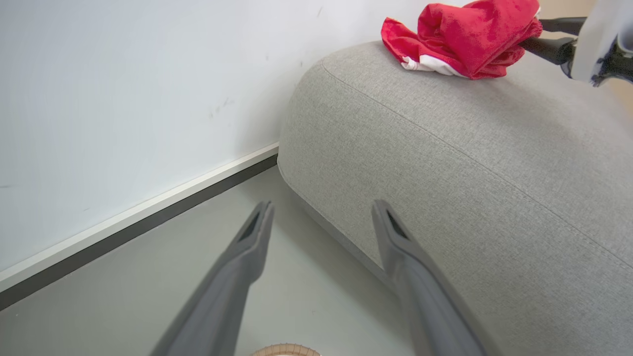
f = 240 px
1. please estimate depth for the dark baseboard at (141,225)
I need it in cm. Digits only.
44.9
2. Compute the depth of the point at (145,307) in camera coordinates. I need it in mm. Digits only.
378
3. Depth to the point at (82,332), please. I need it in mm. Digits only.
337
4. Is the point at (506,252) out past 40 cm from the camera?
No.
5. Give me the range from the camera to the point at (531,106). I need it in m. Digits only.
0.316
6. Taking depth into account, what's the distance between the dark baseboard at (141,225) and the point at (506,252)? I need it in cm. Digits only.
57.3
